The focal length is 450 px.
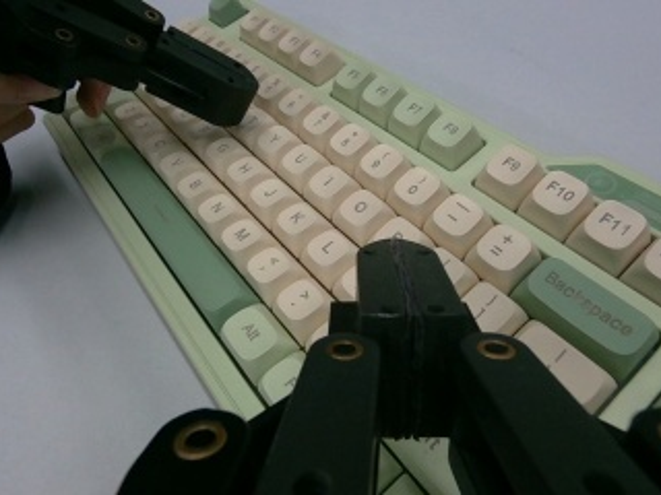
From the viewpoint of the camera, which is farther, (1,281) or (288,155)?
(1,281)

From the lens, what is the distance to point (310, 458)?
4.9 cm

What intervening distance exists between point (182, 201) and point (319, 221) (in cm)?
6.2

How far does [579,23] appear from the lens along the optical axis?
256mm

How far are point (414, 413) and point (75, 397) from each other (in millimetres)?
149

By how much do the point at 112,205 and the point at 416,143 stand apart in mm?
132

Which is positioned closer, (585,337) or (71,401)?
(585,337)

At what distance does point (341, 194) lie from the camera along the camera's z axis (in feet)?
0.55

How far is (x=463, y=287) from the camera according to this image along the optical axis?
0.444 feet

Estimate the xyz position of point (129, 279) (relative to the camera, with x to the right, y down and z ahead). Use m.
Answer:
(-0.088, 0.014, 0.202)

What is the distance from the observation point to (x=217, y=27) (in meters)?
0.27

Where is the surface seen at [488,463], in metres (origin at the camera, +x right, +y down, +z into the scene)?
(0.021, 0.029, 0.060)

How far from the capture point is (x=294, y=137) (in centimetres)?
19.1

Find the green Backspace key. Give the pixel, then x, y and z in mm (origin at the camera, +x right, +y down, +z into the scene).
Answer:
(587,302), at (71, 15, 120)

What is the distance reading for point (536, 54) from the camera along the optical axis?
246 millimetres

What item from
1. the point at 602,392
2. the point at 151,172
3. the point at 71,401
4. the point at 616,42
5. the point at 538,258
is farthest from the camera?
the point at 616,42

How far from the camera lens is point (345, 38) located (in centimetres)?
29.2

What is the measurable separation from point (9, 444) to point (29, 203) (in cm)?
13.3
